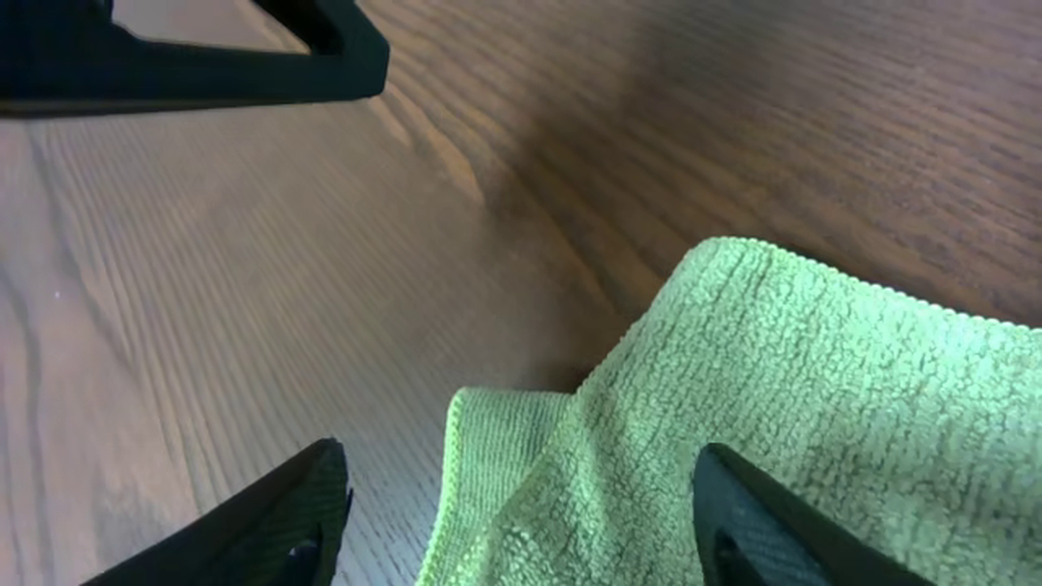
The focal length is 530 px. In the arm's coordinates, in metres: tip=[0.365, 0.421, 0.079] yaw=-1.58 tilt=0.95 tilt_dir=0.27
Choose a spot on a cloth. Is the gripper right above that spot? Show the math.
Cloth: pixel (866, 389)
Spot straight below the gripper: (583, 506)
Offset right in the image ≈ 0.072 m
Offset up in the image ≈ 0.028 m
Image right, in the arm's axes = (cos(yaw), sin(yaw)) = (cos(-1.58), sin(-1.58)) = (-0.009, -1.000)
Image up, in the arm's axes = (-sin(yaw), cos(yaw)) = (1.000, -0.009)
Move = offset right * image right + offset up * image up = 0.072 * (-0.009, -1.000) + 0.028 * (1.000, -0.009) = (0.027, -0.072) m
Target = tip + move = (0.365, 0.421) + (0.027, -0.072) = (0.392, 0.349) m
Length of the move = sqrt(0.027^2 + (-0.072)^2) = 0.077 m
Lined up (within 0.02 m)? 0.077 >= 0.02, so no
